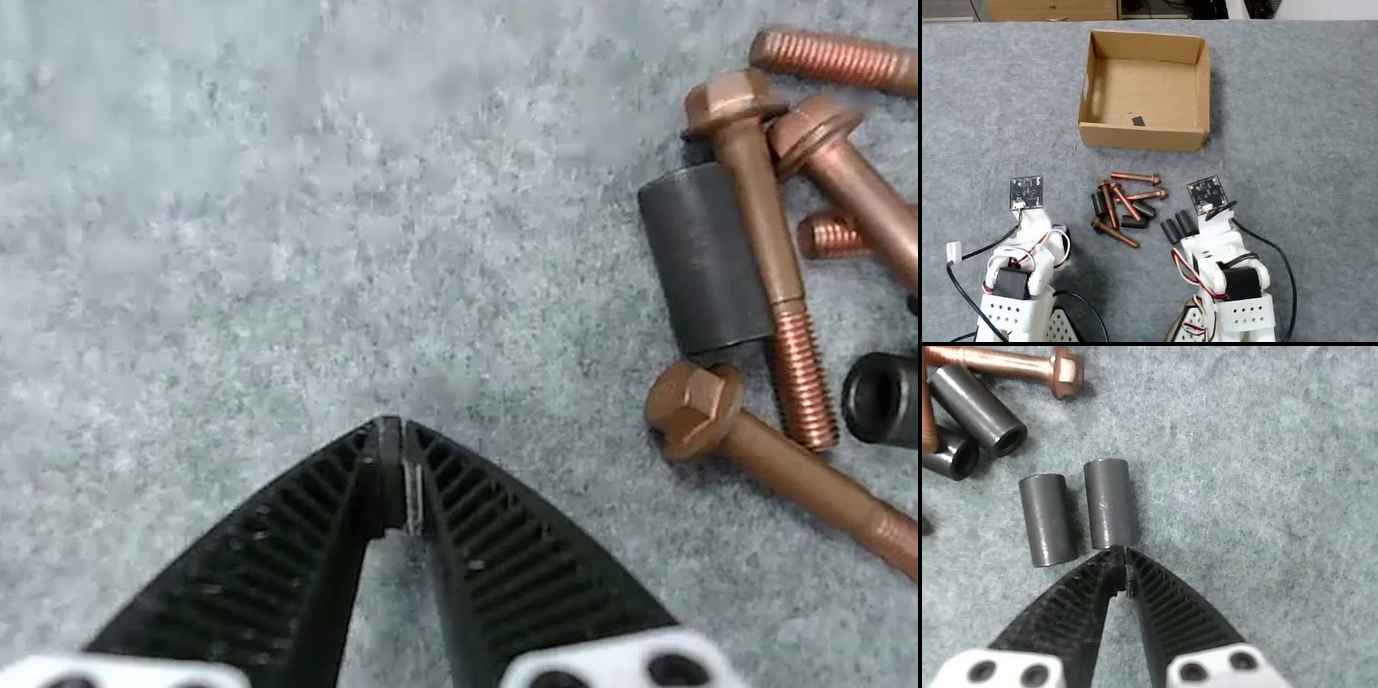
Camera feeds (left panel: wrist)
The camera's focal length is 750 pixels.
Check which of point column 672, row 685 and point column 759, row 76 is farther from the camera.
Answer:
point column 759, row 76
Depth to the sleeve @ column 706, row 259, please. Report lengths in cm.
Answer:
14.1
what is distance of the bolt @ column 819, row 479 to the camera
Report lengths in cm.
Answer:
14.1
